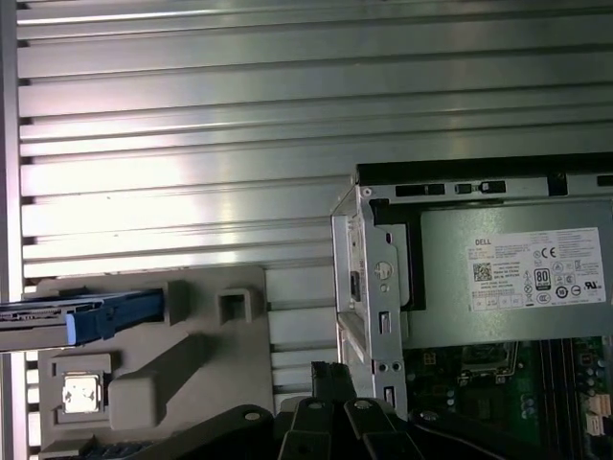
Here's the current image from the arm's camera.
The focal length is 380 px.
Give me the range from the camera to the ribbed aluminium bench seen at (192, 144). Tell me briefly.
The distance from the camera to the ribbed aluminium bench seen at (192, 144) is 0.372 m.
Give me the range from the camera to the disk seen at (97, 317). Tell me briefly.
The distance from the camera to the disk seen at (97, 317) is 0.217 m.
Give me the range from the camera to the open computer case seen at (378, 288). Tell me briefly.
The distance from the camera to the open computer case seen at (378, 288) is 0.195 m.
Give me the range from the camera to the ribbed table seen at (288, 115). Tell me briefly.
The distance from the camera to the ribbed table seen at (288, 115) is 0.375 m.
